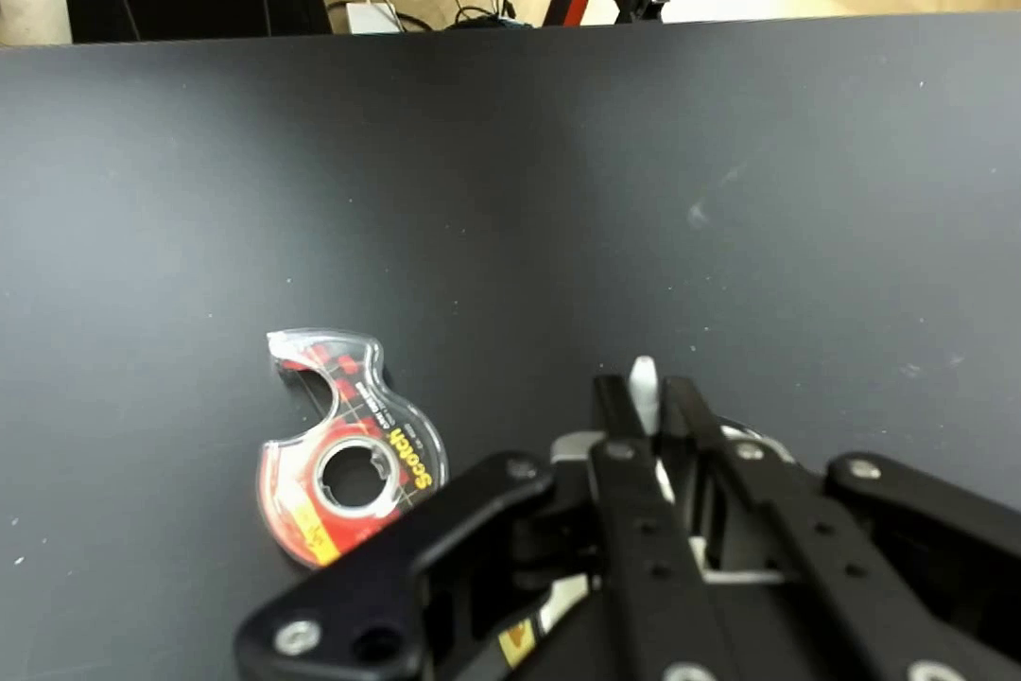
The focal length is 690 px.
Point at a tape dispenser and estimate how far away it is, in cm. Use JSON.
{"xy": [374, 422], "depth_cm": 25.5}
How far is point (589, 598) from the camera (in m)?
0.095
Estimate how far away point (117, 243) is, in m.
0.272
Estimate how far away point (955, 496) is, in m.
0.113
